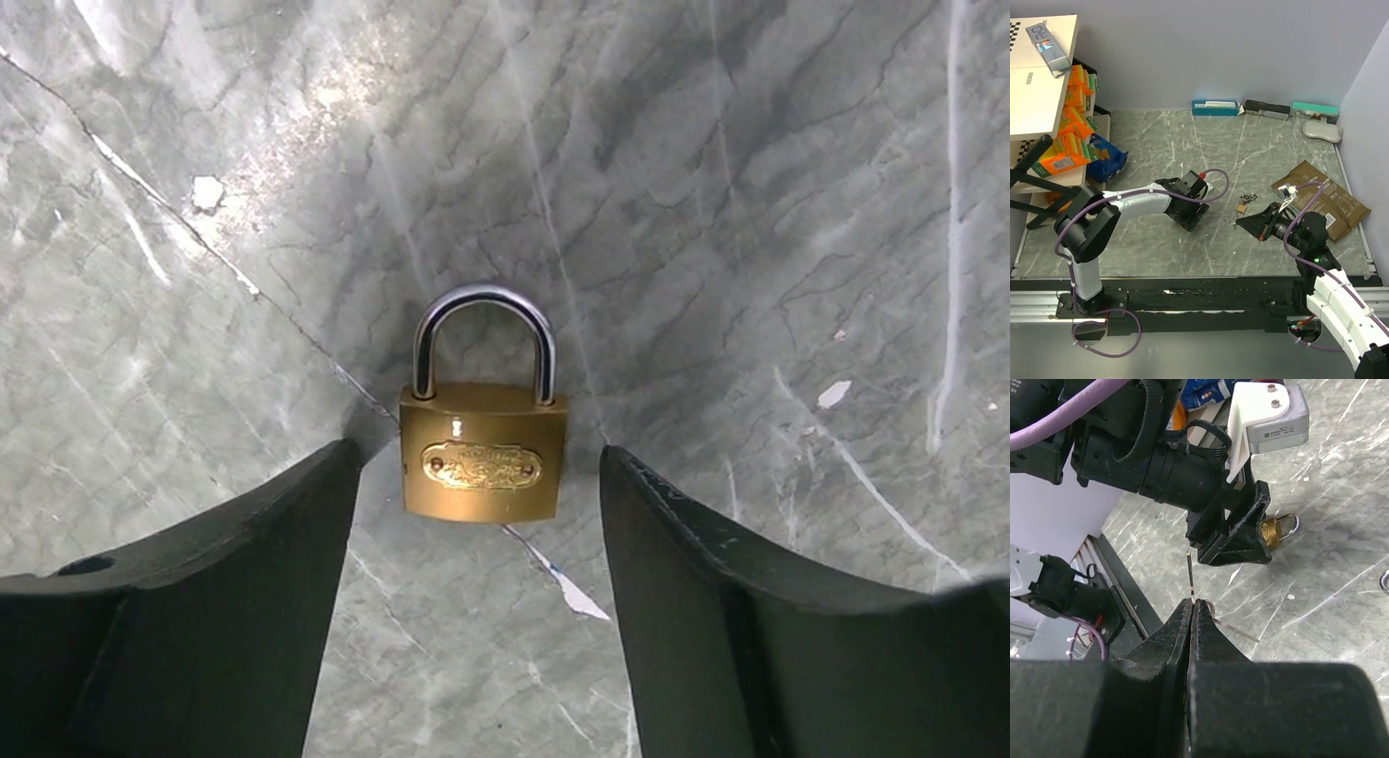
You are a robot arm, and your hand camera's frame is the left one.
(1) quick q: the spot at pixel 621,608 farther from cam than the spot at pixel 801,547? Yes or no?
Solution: no
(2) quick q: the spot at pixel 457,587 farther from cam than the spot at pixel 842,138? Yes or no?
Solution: yes
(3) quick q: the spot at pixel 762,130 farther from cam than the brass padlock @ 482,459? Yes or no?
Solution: no
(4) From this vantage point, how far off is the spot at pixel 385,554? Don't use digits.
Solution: seventeen centimetres
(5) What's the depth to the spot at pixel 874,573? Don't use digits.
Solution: seventeen centimetres
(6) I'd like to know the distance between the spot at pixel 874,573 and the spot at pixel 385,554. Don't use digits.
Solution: fourteen centimetres
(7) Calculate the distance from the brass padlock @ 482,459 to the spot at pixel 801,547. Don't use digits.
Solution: nine centimetres
